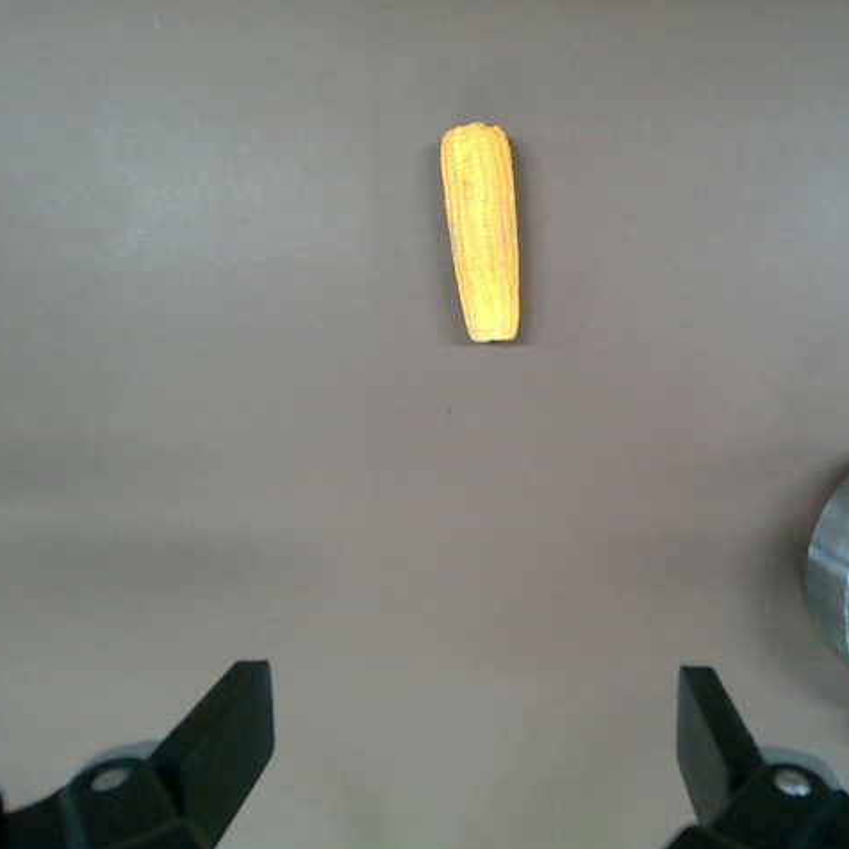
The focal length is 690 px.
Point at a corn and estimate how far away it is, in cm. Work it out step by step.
Location: (473, 150)
Edge pixels: (472, 126), (494, 338)
Size in the image = sqrt((494 - 472)^2 + (338 - 126)^2) = 213 px
True size ≈ 15.0 cm
Distance = focal length * true size / size in the image = 690 * 15.0 / 213 = 48.6 cm
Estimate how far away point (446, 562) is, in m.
0.593
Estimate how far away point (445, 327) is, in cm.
55.2
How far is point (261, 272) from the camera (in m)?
0.541
